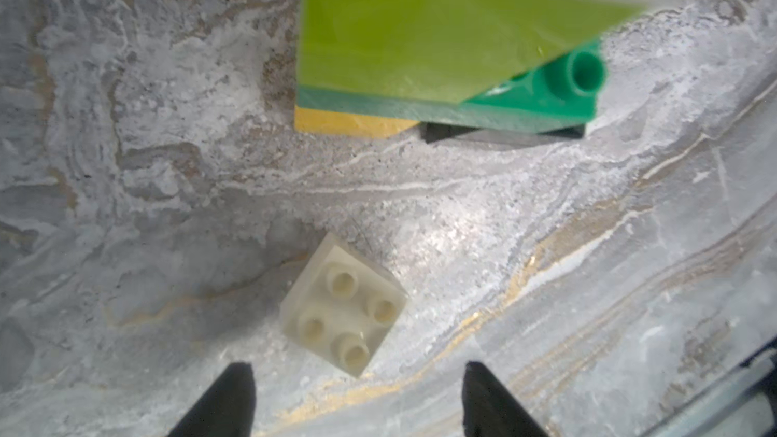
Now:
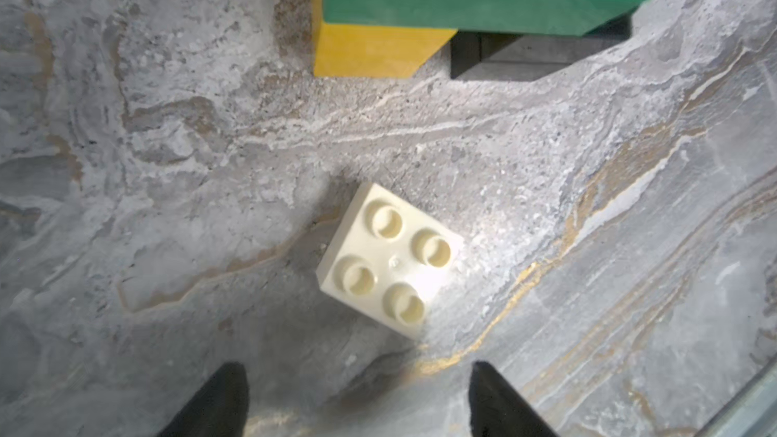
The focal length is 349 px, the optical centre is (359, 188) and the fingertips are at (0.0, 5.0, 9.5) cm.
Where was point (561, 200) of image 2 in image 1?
[509, 259]
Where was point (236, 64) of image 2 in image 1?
[223, 115]
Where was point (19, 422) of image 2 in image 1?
[14, 408]
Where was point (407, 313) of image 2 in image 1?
[350, 357]
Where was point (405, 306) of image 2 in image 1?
[350, 352]
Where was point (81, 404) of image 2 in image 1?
[68, 397]
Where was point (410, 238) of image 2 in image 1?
[360, 296]
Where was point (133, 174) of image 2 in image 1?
[123, 207]
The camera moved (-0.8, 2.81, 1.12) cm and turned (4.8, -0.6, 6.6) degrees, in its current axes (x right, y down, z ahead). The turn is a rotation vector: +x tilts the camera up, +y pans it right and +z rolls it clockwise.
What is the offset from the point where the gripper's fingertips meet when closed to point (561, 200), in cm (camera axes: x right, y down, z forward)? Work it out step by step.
In image 1: (509, 259)
Lens distortion: small
With the camera's turn undone = (509, 259) rotated by (-4.8, 0.6, -6.6) degrees = (525, 272)
Shift in y = 272 - 200 = 72 px
Pixels from centre = 272 - 188 = 84 px
Depth = (focal length * move down - pixels from centre * move ahead) / shift = (349 * 2.81 - 84 * 1.12) / 72 = (980.69 - 94.08) / 72 = 886.61 / 72 = 12.3 cm
Right of the camera = (x - centre x) * depth / focal length = (561 - 359) * 12.3 / 349 = 7.1 cm
Down from the camera = (y - centre y) * depth / focal length = (200 - 188) * 12.3 / 349 = 0.4 cm
Offset = (right, down, depth) - fingertips = (7.1, 0.4, 12.3) - (0.0, 5.0, 9.5) = (7.1, -4.6, 2.8) cm
Between the fingers? no
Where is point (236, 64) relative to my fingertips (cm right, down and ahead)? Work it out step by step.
In image 1: (223, 115)
Lens distortion: small
With the camera's turn undone = (223, 115) rotated by (-4.8, 0.6, -6.6) degrees = (223, 161)
Shift in y = 161 - 64 = 97 px
Pixels from centre = 161 - 188 = -27 px
Depth = (focal length * move down - pixels from centre * move ahead) / shift = (349 * 2.81 - (-27) * 1.12) / 97 = (980.69 - (-30.24)) / 97 = 1010.93 / 97 = 10.4 cm
Right of the camera ≈ -3.7 cm
Down from the camera ≈ -3.5 cm
Offset = (right, down, depth) - fingertips = (-3.7, -3.5, 10.4) - (0.0, 5.0, 9.5) = (-3.7, -8.5, 0.9) cm
Between the fingers? no
